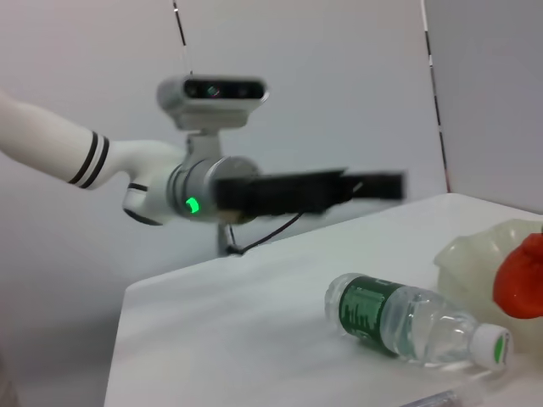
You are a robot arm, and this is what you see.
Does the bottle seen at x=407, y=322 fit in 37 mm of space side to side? no
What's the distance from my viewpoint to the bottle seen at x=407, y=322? It's roughly 0.428 m from the lens.
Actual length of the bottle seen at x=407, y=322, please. around 0.178 m
